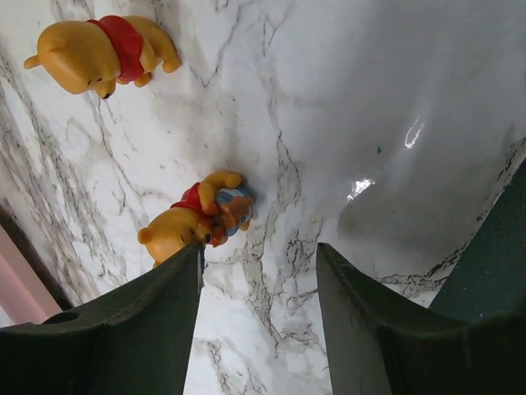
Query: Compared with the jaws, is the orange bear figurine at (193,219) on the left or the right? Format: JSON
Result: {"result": "left"}
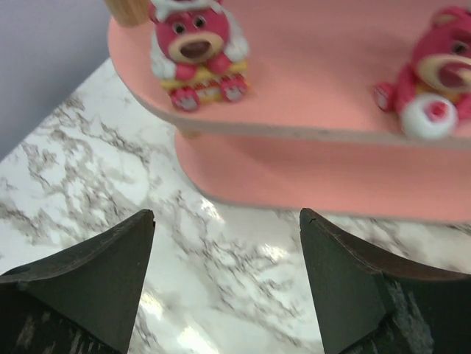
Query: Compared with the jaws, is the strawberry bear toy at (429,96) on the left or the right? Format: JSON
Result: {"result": "right"}
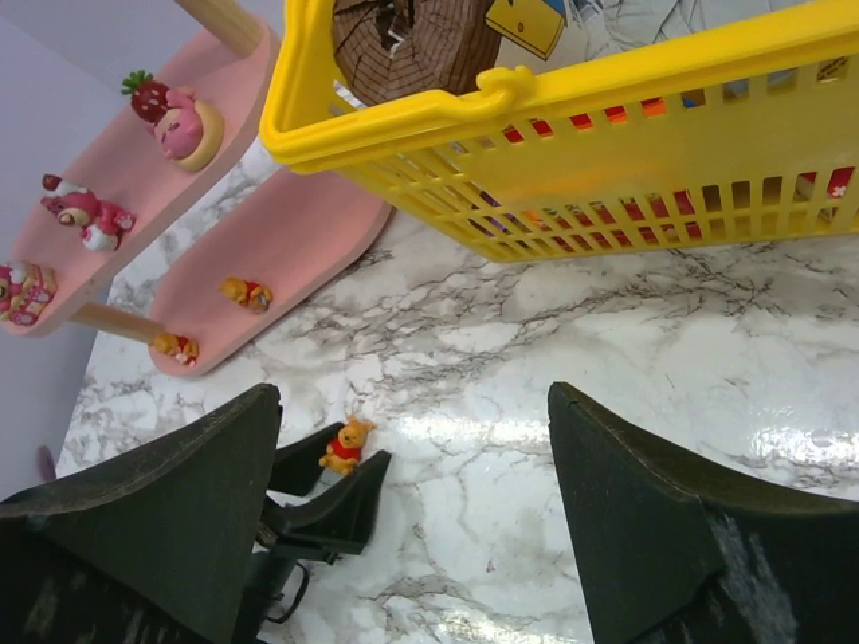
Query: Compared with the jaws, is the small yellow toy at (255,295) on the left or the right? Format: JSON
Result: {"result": "left"}
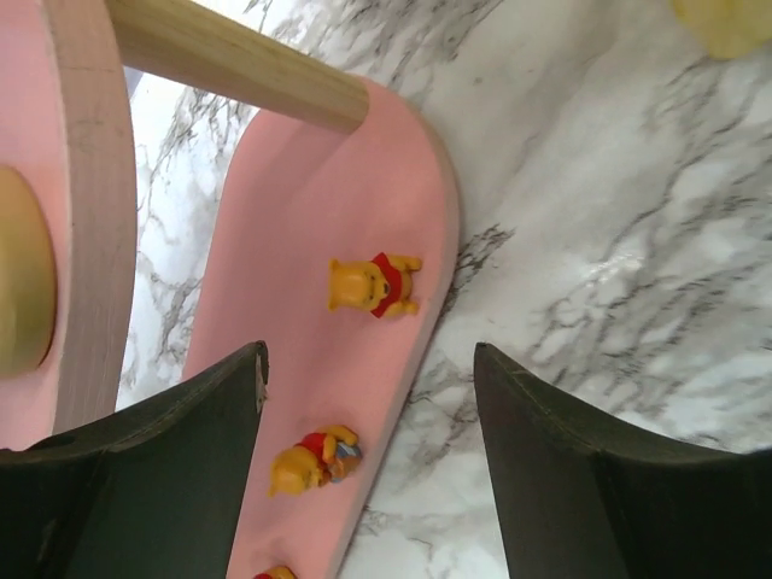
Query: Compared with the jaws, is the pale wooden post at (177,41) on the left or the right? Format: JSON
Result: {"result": "left"}
